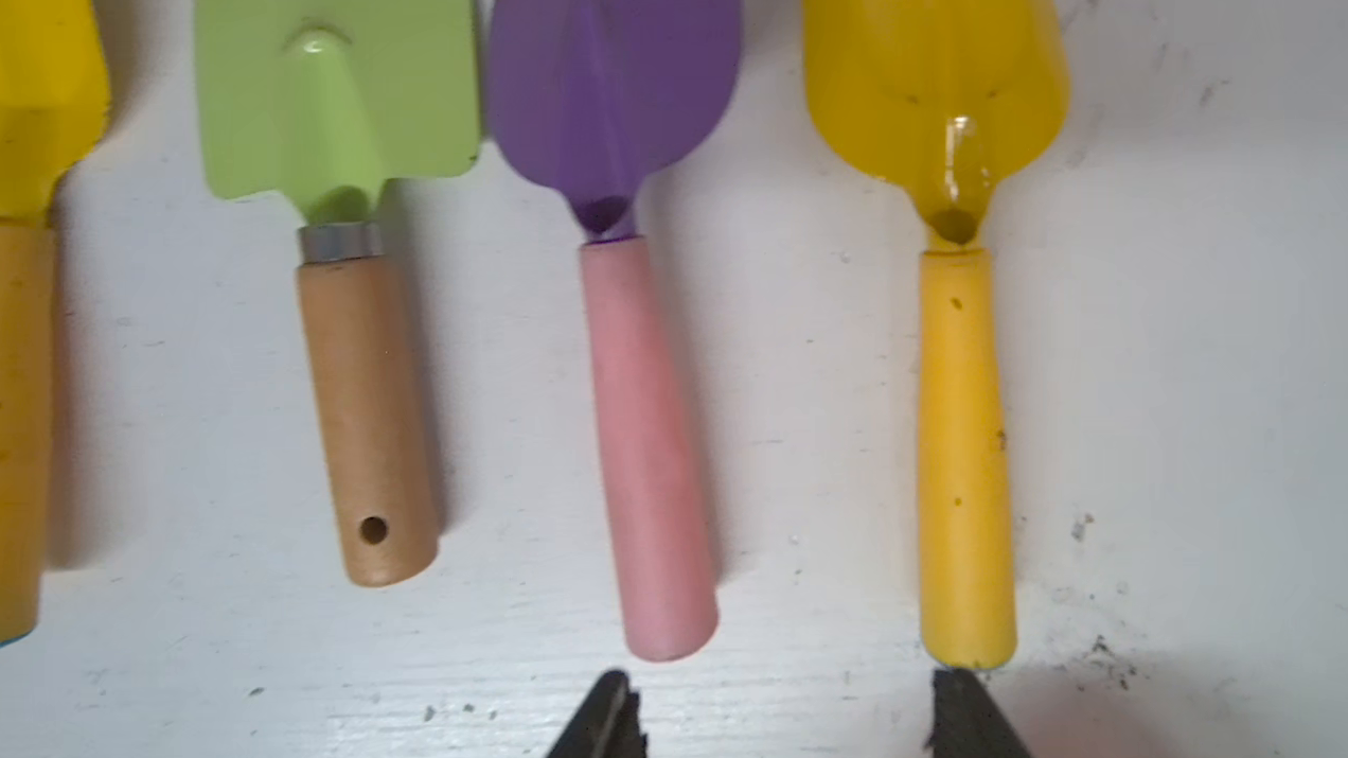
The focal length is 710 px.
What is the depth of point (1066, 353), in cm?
20.0
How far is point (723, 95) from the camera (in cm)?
16.9
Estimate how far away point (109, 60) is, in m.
0.19
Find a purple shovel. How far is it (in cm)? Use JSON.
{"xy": [617, 2], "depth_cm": 17.0}
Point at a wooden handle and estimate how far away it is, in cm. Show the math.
Location: (355, 320)
Edge pixels: (346, 260), (398, 581)
Apparent span = √((398 - 346)² + (581 - 260)²) = 325 px
Physical span ≈ 7.8 cm
Depth = focal length × physical span / apparent span = 710 × 7.8 / 325 = 17.0 cm
